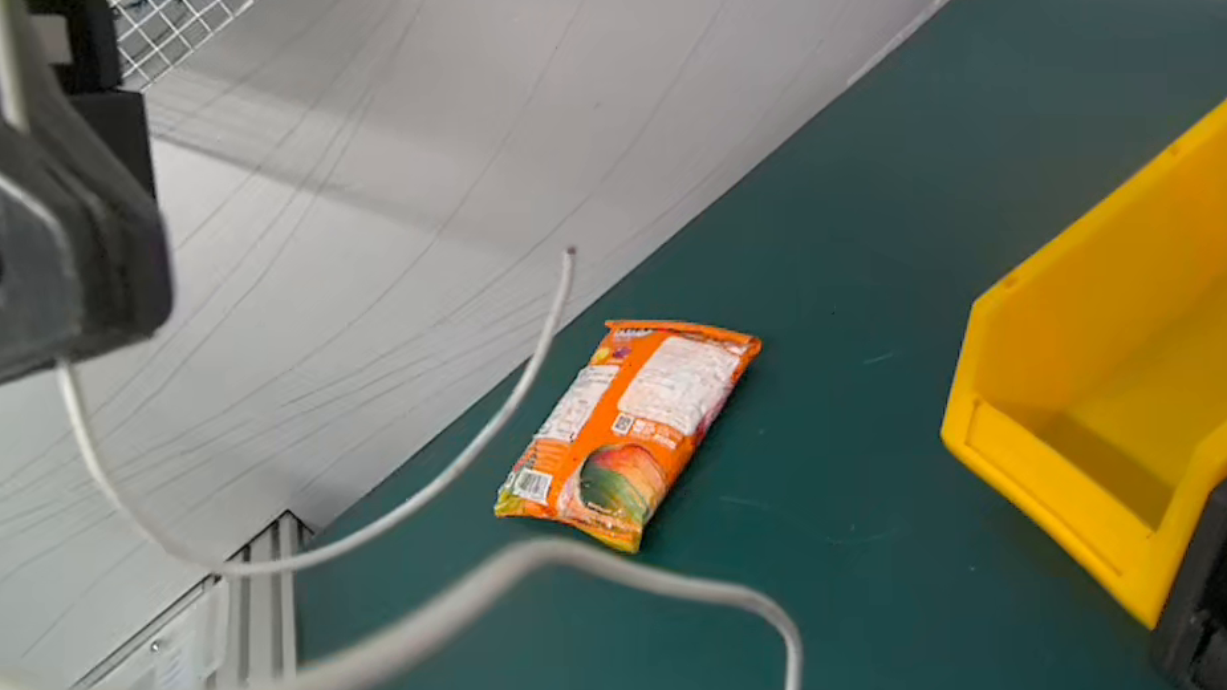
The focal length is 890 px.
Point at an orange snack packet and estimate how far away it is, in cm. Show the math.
Location: (621, 434)
Opposite edges: (565, 523), (688, 324)
Size in the image = √((688 − 565)² + (523 − 324)²) = 234 px
Actual size ≈ 15.1 cm
Distance = focal length × actual size ÷ size in the image = 890 × 15.1 ÷ 234 = 57.4 cm
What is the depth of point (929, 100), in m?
0.68
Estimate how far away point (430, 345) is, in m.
0.73
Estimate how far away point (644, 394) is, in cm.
56.5
